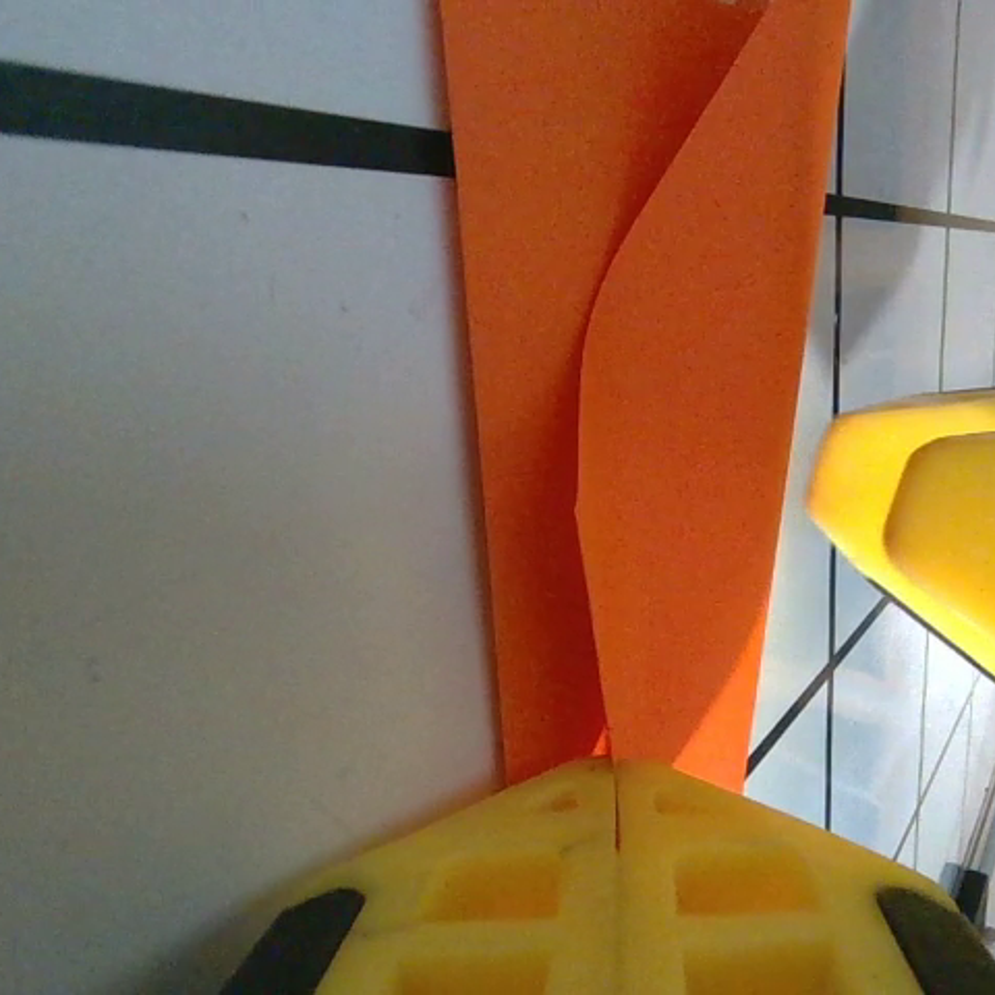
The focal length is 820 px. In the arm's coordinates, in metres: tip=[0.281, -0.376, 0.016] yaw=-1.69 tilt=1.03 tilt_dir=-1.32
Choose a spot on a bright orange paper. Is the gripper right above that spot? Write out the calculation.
Bright orange paper: at (610, 115)
Spot straight below the gripper: (546, 781)
Error right in the picture ≈ 0.005 m
Error up in the picture ≈ 0.077 m
Picture right, in the arm's axes = (cos(yaw), sin(yaw)) = (cos(-1.69), sin(-1.69)) = (-0.119, -0.993)
Picture up, in the arm's axes = (-sin(yaw), cos(yaw)) = (0.993, -0.119)
Move = error right * picture right + error up * picture up = 0.005 * (-0.119, -0.993) + 0.077 * (0.993, -0.119) = (0.076, -0.014) m
Target = tip + move = (0.281, -0.376) + (0.076, -0.014) = (0.357, -0.390) m
Distance to move = sqrt(0.076^2 + (-0.014)^2) = 0.077 m
Lined up (within 0.02 m)? 0.077 >= 0.02, so no
